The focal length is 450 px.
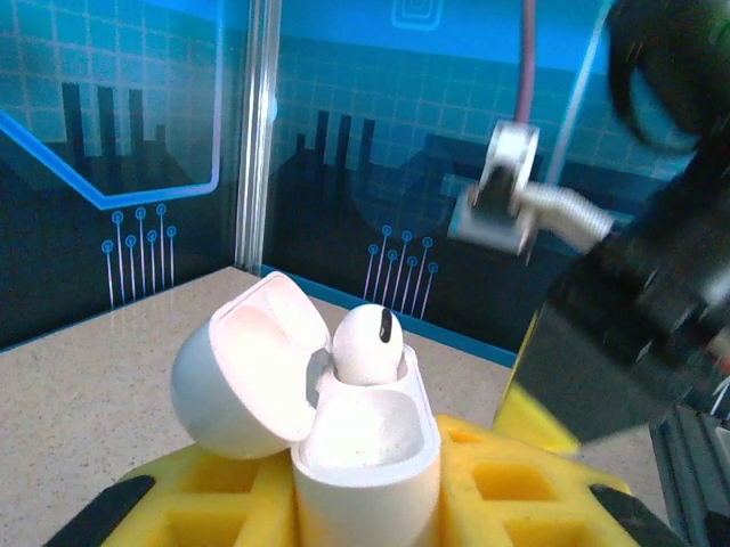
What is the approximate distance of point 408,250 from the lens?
2.415 feet

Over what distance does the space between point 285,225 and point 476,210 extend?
0.661 metres

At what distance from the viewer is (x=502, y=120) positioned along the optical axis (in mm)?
621

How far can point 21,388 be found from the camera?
1.497 feet

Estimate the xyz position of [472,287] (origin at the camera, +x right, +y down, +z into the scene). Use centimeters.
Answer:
(17.1, 2.4, 70.5)

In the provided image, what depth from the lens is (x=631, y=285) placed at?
164 mm

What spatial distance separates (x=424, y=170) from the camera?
0.689m

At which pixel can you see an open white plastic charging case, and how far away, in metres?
(367, 439), 0.063 metres

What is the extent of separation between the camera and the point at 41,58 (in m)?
0.479

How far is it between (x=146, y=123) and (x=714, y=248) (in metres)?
0.655

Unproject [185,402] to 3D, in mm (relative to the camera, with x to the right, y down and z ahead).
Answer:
(-23, 17, 57)

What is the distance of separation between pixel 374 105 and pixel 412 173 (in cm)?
12.3

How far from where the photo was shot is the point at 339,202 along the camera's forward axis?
77.2cm

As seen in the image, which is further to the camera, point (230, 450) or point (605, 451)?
point (605, 451)

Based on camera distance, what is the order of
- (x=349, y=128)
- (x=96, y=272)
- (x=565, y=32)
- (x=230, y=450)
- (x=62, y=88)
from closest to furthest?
1. (x=230, y=450)
2. (x=62, y=88)
3. (x=565, y=32)
4. (x=96, y=272)
5. (x=349, y=128)

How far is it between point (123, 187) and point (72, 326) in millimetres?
198

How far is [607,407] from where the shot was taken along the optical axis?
0.168m

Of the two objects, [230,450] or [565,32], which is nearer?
[230,450]
